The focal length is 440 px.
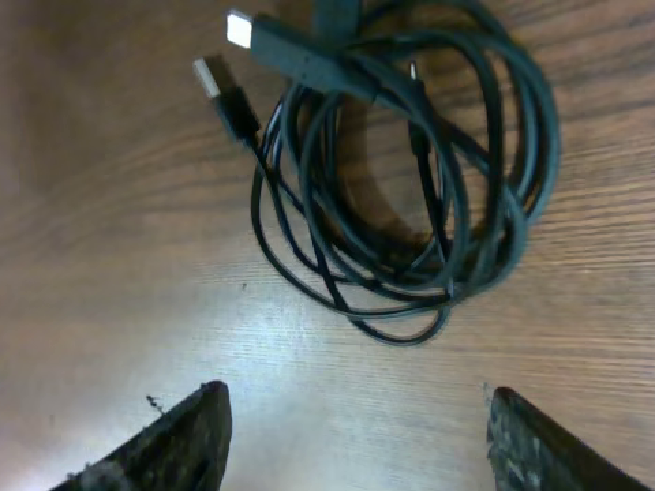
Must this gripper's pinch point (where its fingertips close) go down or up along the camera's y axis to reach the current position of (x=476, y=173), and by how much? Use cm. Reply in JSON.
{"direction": "up", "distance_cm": 5.8}

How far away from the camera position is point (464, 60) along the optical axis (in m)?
0.129

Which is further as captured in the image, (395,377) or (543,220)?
(395,377)

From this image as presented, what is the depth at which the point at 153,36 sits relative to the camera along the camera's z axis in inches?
7.71

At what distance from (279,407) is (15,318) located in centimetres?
28.4

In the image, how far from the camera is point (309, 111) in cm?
15.8

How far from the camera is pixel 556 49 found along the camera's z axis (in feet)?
0.380

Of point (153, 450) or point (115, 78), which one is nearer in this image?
point (153, 450)

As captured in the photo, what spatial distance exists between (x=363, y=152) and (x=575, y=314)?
0.090 meters

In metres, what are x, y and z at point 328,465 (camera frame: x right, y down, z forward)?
(0.001, 0.116, 0.233)

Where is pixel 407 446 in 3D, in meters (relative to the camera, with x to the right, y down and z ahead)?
(0.036, 0.091, 0.198)

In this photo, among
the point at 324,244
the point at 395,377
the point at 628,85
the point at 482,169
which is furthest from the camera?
the point at 395,377

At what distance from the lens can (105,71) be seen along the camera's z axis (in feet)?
0.725

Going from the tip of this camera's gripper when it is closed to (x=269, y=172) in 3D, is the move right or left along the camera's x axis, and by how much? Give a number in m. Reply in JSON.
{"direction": "left", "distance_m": 0.029}

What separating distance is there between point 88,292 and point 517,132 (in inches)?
11.39

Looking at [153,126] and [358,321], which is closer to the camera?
[358,321]

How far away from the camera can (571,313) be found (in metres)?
0.137

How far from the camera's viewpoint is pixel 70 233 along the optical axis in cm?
29.4

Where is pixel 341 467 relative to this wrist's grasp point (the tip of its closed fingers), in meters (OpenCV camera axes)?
(0.000, 0.080, 0.133)

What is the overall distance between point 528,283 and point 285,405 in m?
0.147

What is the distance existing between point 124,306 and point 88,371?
0.342ft

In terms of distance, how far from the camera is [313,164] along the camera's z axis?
157 millimetres

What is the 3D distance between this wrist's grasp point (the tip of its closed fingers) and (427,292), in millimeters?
76

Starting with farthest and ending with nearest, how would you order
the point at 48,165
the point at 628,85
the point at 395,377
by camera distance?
the point at 48,165 → the point at 395,377 → the point at 628,85

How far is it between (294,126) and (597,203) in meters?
0.099

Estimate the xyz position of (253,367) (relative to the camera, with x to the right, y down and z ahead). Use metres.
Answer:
(-0.039, 0.065, 0.239)

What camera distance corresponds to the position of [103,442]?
1.270ft
